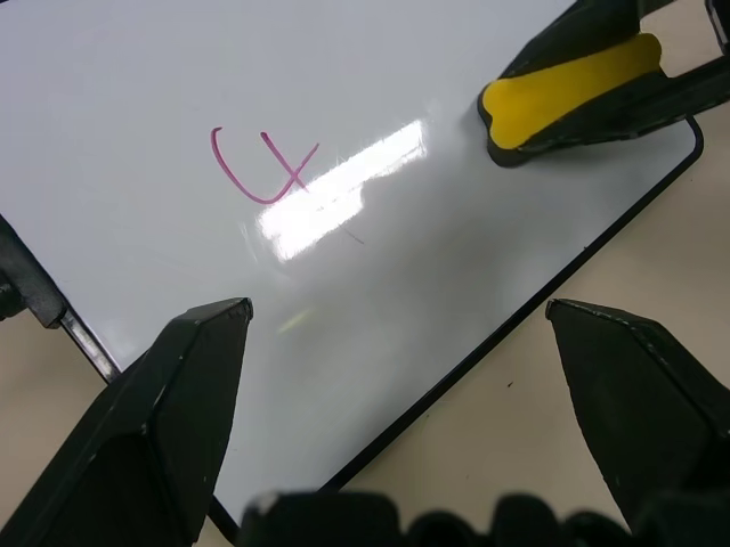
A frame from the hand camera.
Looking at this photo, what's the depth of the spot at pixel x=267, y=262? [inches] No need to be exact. 6 in
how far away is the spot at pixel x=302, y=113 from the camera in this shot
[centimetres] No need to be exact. 17 cm
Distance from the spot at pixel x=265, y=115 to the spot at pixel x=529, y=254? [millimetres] 116 mm
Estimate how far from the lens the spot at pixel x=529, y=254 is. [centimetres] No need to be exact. 18 cm
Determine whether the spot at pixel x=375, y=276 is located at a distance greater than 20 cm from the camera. No
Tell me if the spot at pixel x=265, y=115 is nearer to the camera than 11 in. Yes
